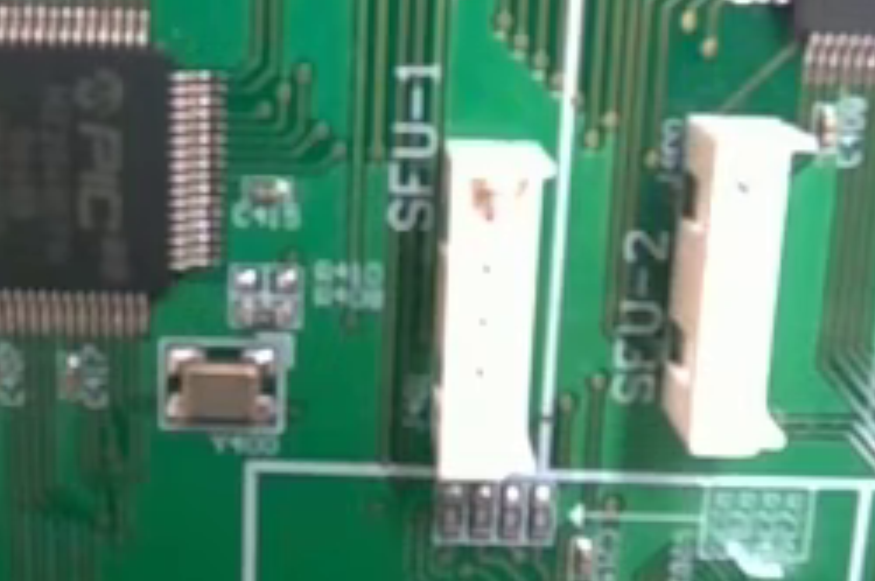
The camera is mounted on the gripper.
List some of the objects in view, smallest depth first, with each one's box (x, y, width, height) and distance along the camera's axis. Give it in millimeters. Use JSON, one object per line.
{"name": "white plastic connector", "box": [662, 116, 154, 342], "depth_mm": 52}
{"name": "white plastic connector", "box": [438, 140, 115, 343], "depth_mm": 52}

